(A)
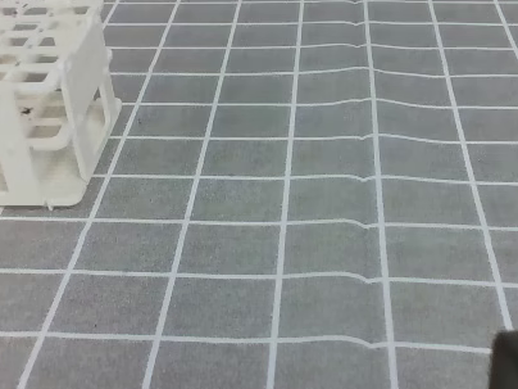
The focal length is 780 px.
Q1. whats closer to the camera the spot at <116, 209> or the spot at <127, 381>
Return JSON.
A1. {"value": "spot at <127, 381>"}

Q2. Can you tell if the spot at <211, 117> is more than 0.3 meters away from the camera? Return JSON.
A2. {"value": true}

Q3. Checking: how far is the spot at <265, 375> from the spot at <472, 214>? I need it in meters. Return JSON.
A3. {"value_m": 0.142}

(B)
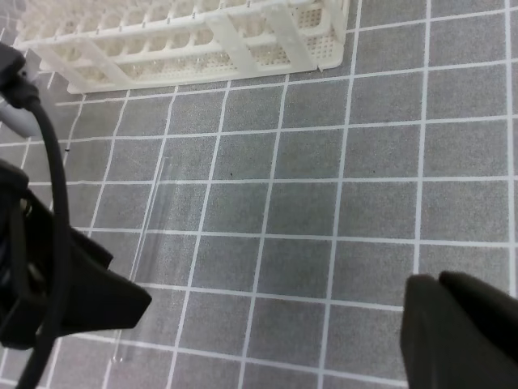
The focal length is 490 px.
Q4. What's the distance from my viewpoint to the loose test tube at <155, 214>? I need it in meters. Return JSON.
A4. {"value_m": 0.361}

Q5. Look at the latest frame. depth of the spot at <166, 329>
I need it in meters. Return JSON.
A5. {"value_m": 0.323}

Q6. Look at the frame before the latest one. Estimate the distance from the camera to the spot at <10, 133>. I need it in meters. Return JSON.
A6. {"value_m": 0.364}

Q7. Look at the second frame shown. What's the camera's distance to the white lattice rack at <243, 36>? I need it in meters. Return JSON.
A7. {"value_m": 0.333}

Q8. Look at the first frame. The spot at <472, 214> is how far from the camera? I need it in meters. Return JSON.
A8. {"value_m": 0.378}

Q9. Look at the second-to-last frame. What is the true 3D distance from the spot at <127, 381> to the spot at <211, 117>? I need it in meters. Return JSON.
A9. {"value_m": 0.203}

